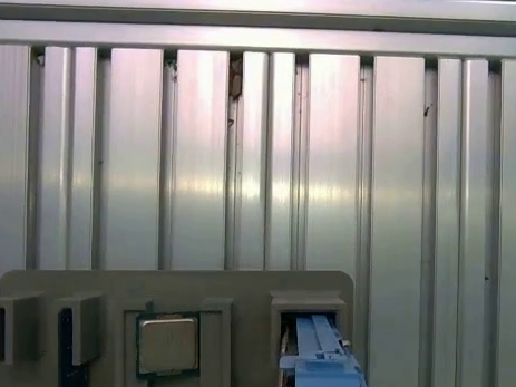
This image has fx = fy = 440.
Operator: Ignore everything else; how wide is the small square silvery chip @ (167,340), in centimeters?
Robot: 3.3 centimeters
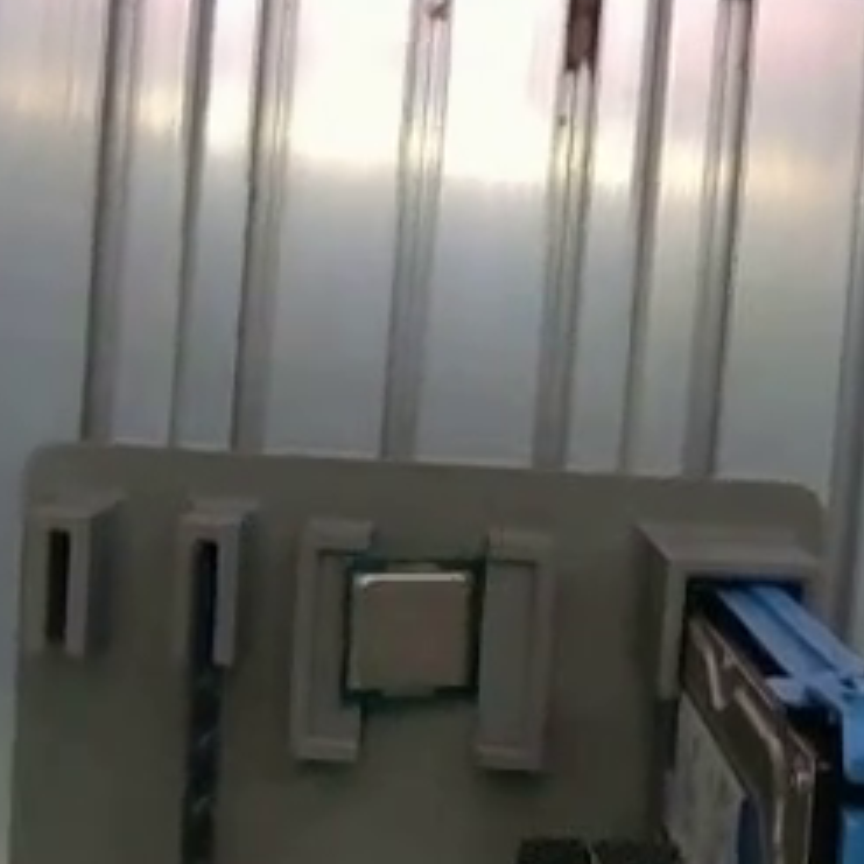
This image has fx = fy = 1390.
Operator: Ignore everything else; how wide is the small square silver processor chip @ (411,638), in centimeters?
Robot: 3.1 centimeters
